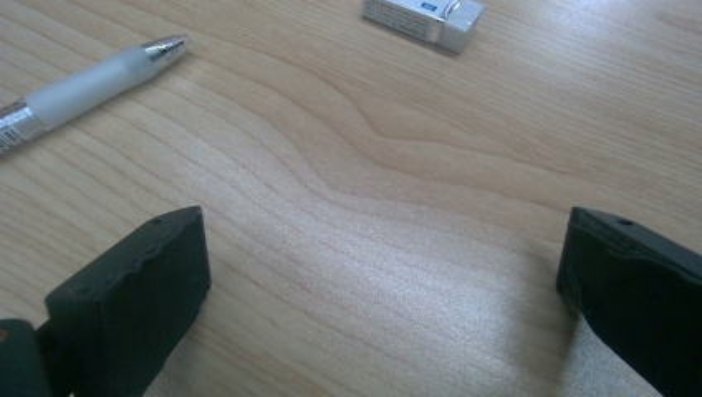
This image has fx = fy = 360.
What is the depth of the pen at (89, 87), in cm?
11.4
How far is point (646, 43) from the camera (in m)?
0.138
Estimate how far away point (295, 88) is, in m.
0.128
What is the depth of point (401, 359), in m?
0.089
